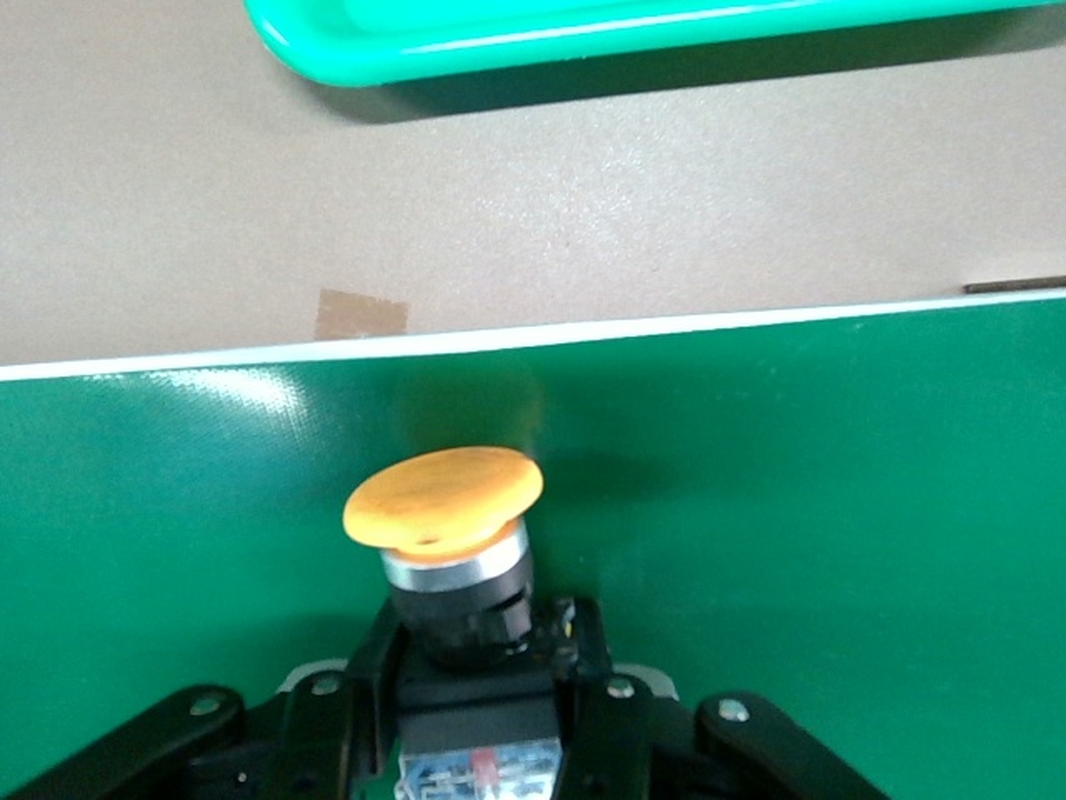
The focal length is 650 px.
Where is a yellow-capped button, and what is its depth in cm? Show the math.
Position in the image: (438, 507)
Edges: (346, 528), (542, 481)
Size in the image = √((542 - 346)² + (528 - 481)²) = 202 px
Actual size ≈ 4.0 cm
Depth = focal length · actual size / size in the image = 650 · 4.0 / 202 = 12.9 cm
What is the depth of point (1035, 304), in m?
0.13
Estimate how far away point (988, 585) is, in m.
0.14
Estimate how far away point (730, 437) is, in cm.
13.7
